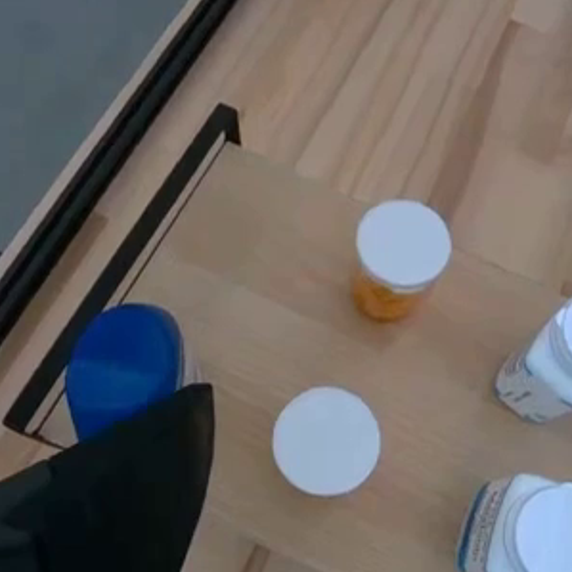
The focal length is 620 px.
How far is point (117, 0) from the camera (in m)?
1.628
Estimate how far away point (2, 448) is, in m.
0.426
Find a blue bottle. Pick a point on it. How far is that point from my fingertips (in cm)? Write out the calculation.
Where the fingertips would meet: pixel (423, 419), depth ≈ 11.0 cm
Blue bottle: pixel (129, 366), depth ≈ 22.8 cm
Forward = object depth − fingertip depth = 22.8 − 11.0 = 11.8 cm
Right of the fingertips ≈ -9.7 cm
Down from the fingertips ≈ 0.1 cm
Total distance = √(forward² + right² + down²) = √(11.8² + (-9.7)² + 0.1²) = 15.3 cm
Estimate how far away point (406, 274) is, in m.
0.290
